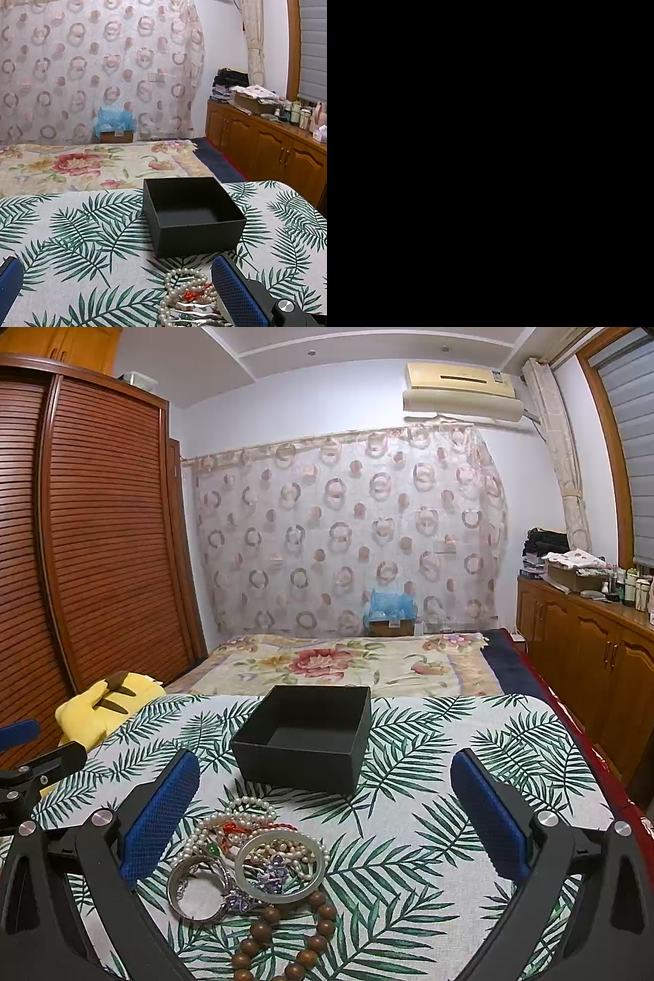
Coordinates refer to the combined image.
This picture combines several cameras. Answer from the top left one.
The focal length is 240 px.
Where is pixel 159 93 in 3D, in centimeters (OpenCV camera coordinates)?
(-2.6, -67.9, 220.9)

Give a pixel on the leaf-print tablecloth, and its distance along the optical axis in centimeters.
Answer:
[81, 248], 29.6 centimeters

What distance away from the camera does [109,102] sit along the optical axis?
2.12 m

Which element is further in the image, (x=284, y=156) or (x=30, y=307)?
(x=284, y=156)

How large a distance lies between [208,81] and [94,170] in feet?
5.54

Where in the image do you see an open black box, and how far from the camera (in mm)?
[192,215], 399 mm

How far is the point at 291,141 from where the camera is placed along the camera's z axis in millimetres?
1430

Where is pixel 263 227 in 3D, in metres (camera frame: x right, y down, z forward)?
(0.182, 0.107, 0.381)

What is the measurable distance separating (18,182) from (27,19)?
5.230ft

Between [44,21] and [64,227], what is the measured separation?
2.06m

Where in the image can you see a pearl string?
(171, 307)

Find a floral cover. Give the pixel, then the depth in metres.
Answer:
(91, 164), 1.230 metres

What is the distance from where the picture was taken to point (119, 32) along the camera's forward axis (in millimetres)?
1893

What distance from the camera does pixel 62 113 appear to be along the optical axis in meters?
1.98

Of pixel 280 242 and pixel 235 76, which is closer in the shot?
pixel 280 242

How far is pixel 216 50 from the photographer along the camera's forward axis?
2214mm

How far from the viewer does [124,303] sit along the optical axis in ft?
0.74

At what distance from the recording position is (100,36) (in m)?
1.85

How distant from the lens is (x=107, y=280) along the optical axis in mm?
254

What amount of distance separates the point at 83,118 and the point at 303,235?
2.06m

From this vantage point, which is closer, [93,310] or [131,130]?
[93,310]
